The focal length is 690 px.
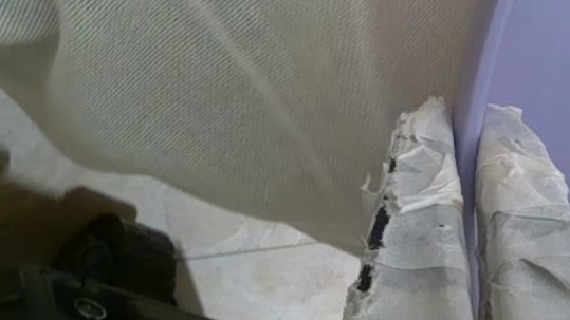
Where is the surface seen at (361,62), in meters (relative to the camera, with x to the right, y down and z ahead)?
(0.016, -0.020, 0.144)

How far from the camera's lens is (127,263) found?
58.6 centimetres

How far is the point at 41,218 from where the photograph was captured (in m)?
0.661

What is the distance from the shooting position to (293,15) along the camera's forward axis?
0.466 feet

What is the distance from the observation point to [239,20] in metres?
0.145

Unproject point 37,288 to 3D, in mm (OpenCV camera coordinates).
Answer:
(-149, 80, 454)

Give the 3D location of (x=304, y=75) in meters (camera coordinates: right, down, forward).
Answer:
(0.005, -0.018, 0.148)

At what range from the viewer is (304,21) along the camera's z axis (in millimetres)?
142

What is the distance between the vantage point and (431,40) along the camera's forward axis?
144 mm

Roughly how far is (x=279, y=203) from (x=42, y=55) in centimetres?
6.3

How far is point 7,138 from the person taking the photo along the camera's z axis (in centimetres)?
62.4

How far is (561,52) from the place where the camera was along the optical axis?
14.6 centimetres

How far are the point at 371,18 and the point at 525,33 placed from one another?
0.033 meters

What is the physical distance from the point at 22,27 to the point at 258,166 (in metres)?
0.056

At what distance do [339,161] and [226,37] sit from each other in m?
0.038

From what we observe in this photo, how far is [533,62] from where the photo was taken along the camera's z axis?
0.473 ft
